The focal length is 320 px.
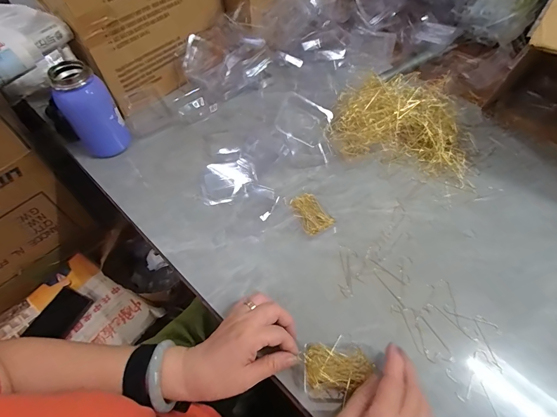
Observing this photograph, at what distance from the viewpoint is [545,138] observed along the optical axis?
581 millimetres

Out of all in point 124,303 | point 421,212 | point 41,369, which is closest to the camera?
point 41,369

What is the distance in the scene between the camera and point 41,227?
0.689 metres

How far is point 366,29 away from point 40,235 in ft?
2.697

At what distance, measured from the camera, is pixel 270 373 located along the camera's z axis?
333 millimetres

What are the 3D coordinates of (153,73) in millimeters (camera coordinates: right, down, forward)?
(-237, -257, 609)

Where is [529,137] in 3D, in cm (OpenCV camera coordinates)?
(45.6, -12.9, 58.4)

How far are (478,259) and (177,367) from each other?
16.06 inches

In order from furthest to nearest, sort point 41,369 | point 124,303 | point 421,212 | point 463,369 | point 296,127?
point 124,303
point 296,127
point 421,212
point 463,369
point 41,369

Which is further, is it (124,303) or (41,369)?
(124,303)

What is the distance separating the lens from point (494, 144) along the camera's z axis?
1.899 ft

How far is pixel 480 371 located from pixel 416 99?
0.392 m

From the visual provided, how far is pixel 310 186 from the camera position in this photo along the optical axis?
512 mm

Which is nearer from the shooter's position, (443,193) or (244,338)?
(244,338)

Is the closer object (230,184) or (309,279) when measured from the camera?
(309,279)

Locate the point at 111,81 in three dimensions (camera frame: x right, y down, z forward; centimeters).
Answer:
(-29.0, -22.1, 55.7)

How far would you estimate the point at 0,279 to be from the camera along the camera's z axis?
2.271 feet

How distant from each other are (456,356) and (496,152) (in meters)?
0.384

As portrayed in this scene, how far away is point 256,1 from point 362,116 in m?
0.325

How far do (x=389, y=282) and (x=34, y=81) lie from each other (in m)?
0.748

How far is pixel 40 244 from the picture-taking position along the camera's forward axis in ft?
2.343

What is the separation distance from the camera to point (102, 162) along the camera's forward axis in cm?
55.8

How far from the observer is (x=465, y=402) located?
0.345 meters
